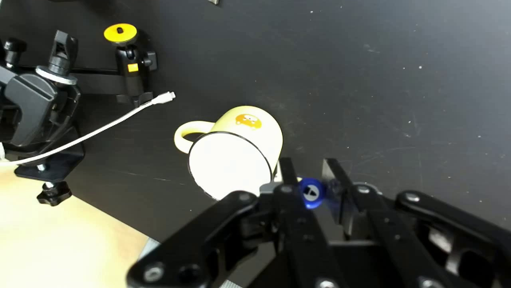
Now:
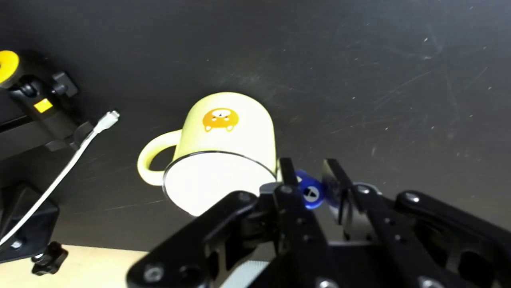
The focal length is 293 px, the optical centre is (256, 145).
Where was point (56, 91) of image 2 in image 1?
[144, 62]
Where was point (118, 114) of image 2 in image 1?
[174, 96]
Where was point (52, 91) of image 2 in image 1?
[142, 61]
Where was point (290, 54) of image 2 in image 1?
[313, 98]
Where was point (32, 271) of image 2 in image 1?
[38, 196]
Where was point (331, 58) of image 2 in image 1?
[341, 111]
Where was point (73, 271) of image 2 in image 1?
[60, 219]
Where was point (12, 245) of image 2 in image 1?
[38, 166]
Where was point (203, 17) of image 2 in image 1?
[265, 51]
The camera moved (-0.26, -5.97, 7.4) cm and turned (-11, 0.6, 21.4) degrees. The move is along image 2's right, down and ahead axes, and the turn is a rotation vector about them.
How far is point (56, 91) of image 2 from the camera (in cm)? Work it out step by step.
Match in image 1: (144, 62)
Lens distortion: small
With the camera's turn undone = (144, 62) rotated by (11, -0.6, -21.4) degrees = (99, 50)
Disparity in x = 99 - 56 = 43 px
Pixels from centre = 99 - 256 = -157 px
Depth = (focal length * move right - pixels from centre * move ahead) / disparity = (293 * (-0.26) - (-157) * 7.4) / 43 = (-76.18 - (-1161.8)) / 43 = 1085.62 / 43 = 25.2 cm
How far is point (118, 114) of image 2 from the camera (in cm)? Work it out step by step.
Match in image 1: (174, 96)
Lens distortion: small
With the camera's turn undone = (174, 96) rotated by (11, -0.6, -21.4) degrees = (144, 73)
Disparity in y = 73 - 114 = -41 px
Pixels from centre = 73 - 145 = -72 px
Depth = (focal length * move down - pixels from centre * move ahead) / disparity = (293 * (-5.97) - (-72) * 7.4) / (-41) = (-1749.21 - (-532.8)) / (-41) = -1216.41 / (-41) = 29.7 cm
